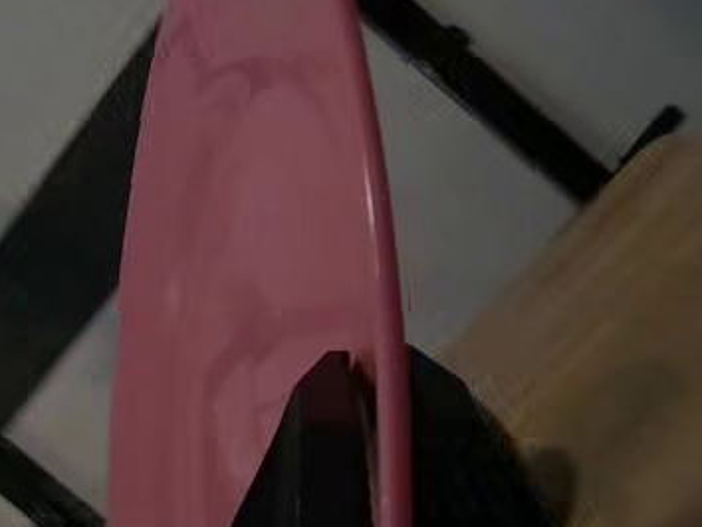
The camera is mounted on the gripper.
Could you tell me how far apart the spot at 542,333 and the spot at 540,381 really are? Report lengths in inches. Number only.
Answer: 2
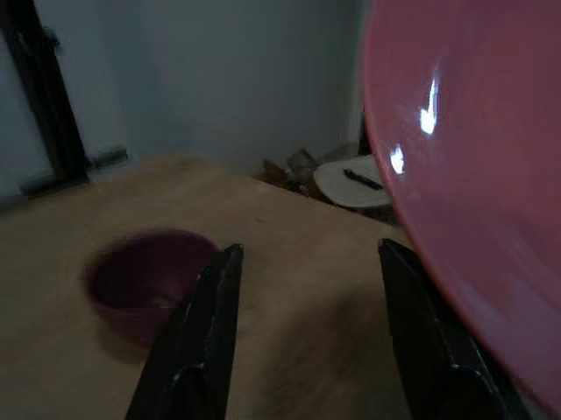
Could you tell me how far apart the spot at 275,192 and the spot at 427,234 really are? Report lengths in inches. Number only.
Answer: 16
